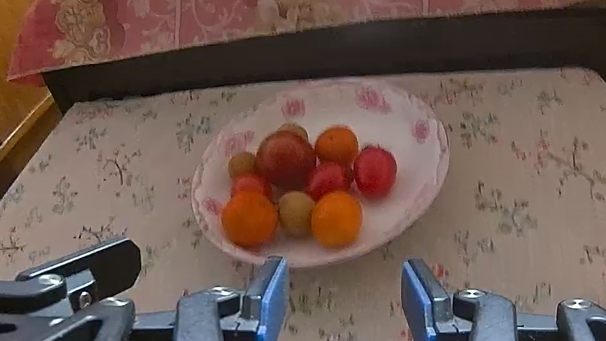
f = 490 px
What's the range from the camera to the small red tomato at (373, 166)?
32.7 cm
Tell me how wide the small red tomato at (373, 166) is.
2.9 cm
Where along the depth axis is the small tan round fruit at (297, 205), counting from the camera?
31.3 cm
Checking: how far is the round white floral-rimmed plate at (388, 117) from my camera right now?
37.9 cm
